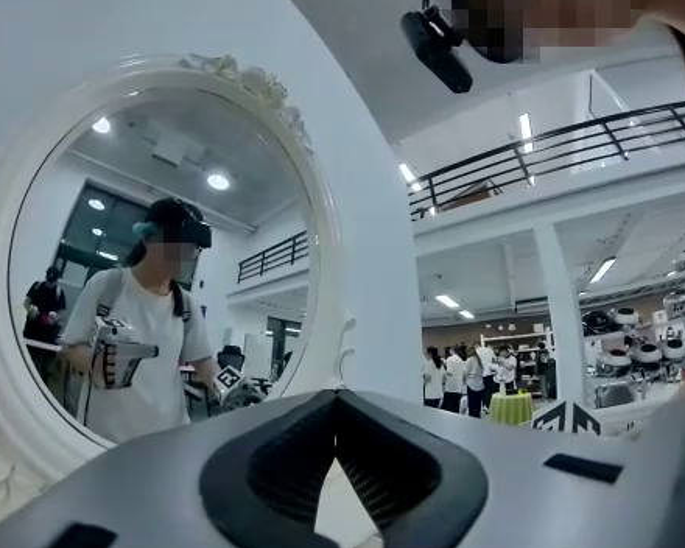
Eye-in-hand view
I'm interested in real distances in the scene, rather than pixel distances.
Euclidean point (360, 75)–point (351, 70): 0.17 m
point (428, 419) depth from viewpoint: 0.08 m
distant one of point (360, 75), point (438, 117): point (438, 117)
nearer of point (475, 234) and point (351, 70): point (475, 234)
